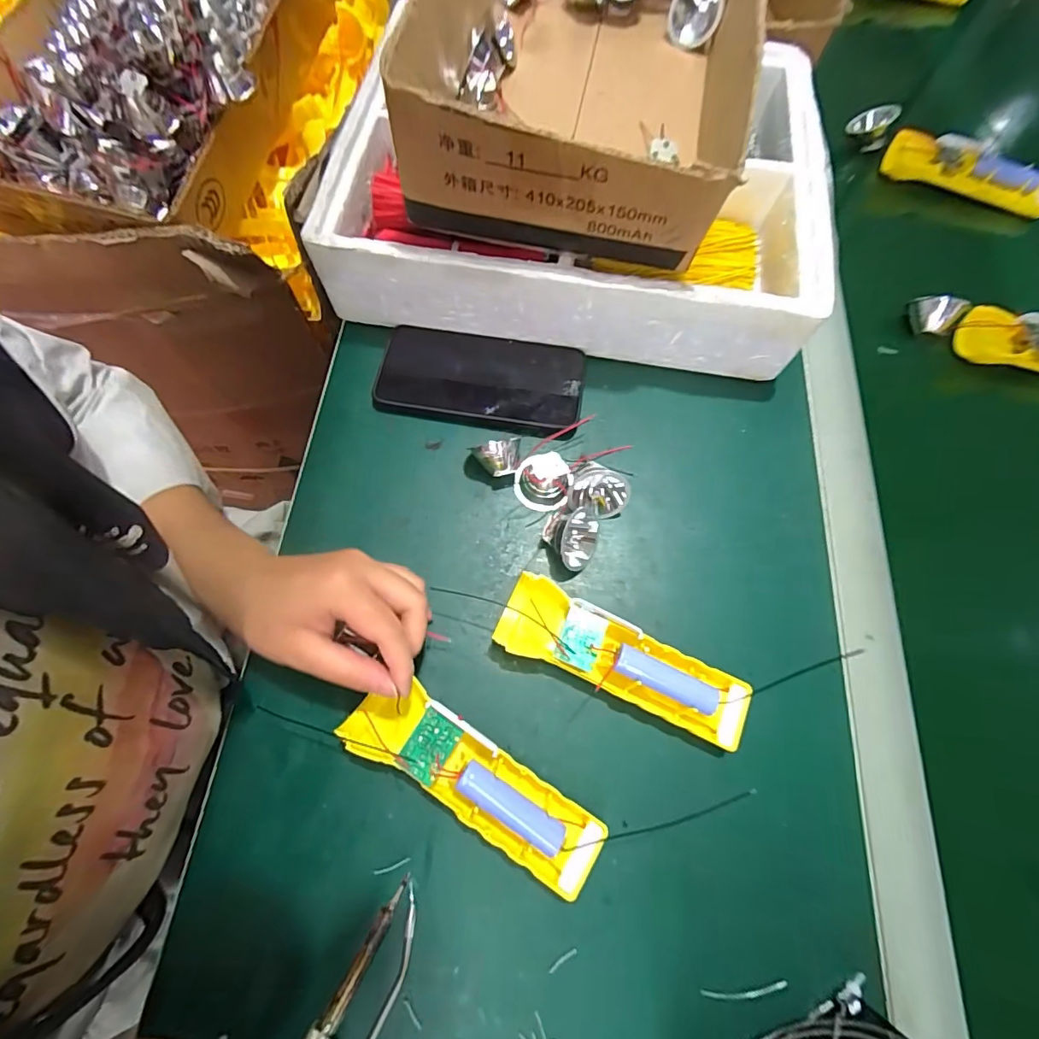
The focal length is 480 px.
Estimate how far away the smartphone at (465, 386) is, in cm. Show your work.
Opposite edges: (380, 365), (582, 395)
True size across the view ≈ 16.9 cm
Apparent size = √((582 − 380)² + (395 − 365)²) = 204 px
Depth = focal length × true size ÷ apparent size = 480 × 16.9 ÷ 204 = 39.8 cm
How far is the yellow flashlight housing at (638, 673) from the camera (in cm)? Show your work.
Opposite edges: (505, 604), (747, 714)
True size across the view ≈ 17.3 cm
Apparent size = √((747 − 505)² + (714 − 604)²) = 266 px
Depth = focal length × true size ÷ apparent size = 480 × 17.3 ÷ 266 = 31.2 cm
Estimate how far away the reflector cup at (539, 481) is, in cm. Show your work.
Opposite edges: (546, 451), (545, 512)
True size across the view ≈ 4.5 cm
Apparent size = √((546 − 545)² + (512 − 451)²) = 61 px
Depth = focal length × true size ÷ apparent size = 480 × 4.5 ÷ 61 = 35.4 cm
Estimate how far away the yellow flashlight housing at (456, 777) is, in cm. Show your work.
Opposite edges: (361, 702), (594, 862)
True size across the view ≈ 16.7 cm
Apparent size = √((594 − 361)² + (862 − 702)²) = 283 px
Depth = focal length × true size ÷ apparent size = 480 × 16.7 ÷ 283 = 28.3 cm
